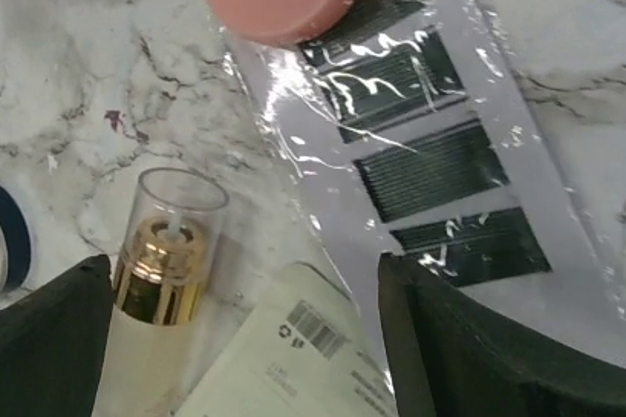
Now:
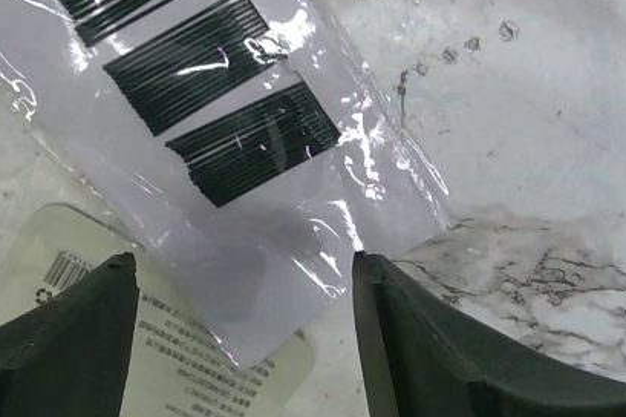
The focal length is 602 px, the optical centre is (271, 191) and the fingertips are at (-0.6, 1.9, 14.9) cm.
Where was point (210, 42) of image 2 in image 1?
[444, 157]
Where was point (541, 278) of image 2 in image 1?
out of view
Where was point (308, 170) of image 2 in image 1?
[513, 284]
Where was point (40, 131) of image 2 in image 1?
[299, 203]
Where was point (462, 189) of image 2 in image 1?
out of view
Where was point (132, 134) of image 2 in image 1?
[366, 217]
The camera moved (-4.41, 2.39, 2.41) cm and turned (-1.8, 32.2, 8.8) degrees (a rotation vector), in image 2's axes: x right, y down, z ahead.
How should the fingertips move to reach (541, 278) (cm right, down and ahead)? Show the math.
Match in image 1: out of view, so can't triangulate
Estimated depth ~ 19.8 cm
Right of the camera = (x - centre x) * depth / focal length = (541 - 271) * 19.8 / 602 = 8.9 cm
Down from the camera = (y - centre y) * depth / focal length = (278 - 191) * 19.8 / 602 = 2.9 cm
Offset = (right, down, depth) - fingertips = (8.9, 2.9, 19.8) - (-0.6, 1.9, 14.9) = (9.5, 1.0, 4.9) cm
Between the fingers? no
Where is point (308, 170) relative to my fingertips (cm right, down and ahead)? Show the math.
Match in image 1: (513, 284)
Lens distortion: small
Corrected for the turn = (513, 284) rotated by (1.8, -32.2, -8.8) degrees = (172, 249)
Parallax in x = 172 - 308 = -136 px
Pixels from centre = 172 - 271 = -99 px
Depth = (focal length * move right - pixels from centre * move ahead) / parallax = (602 * (-4.41) - (-99) * 2.41) / (-136) = (-2654.82 - (-238.59)) / (-136) = -2416.23 / (-136) = 17.8 cm
Right of the camera = (x - centre x) * depth / focal length = (308 - 271) * 17.8 / 602 = 1.1 cm
Down from the camera = (y - centre y) * depth / focal length = (170 - 191) * 17.8 / 602 = -0.6 cm
Offset = (right, down, depth) - fingertips = (1.1, -0.6, 17.8) - (-0.6, 1.9, 14.9) = (1.7, -2.5, 2.9) cm
Between the fingers? no
